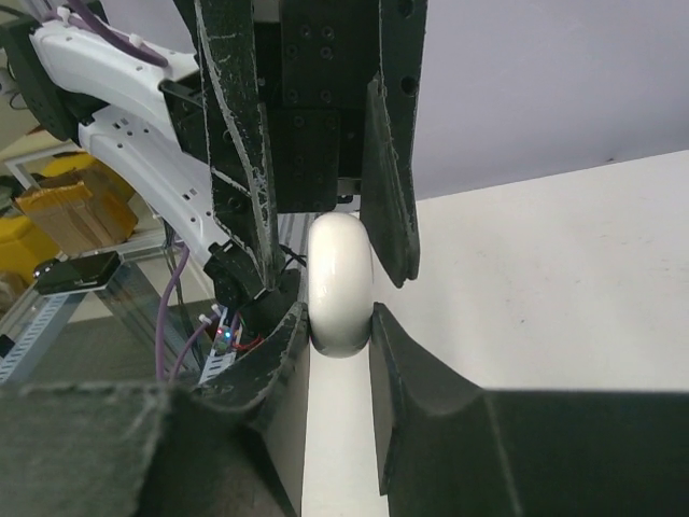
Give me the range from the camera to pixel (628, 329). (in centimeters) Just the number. 43.6
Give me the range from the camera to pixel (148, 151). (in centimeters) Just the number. 45.0
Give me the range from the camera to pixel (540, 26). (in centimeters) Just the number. 60.2
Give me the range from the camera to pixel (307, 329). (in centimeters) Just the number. 12.5
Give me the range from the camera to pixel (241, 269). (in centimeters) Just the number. 46.9
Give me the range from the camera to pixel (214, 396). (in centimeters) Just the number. 6.9
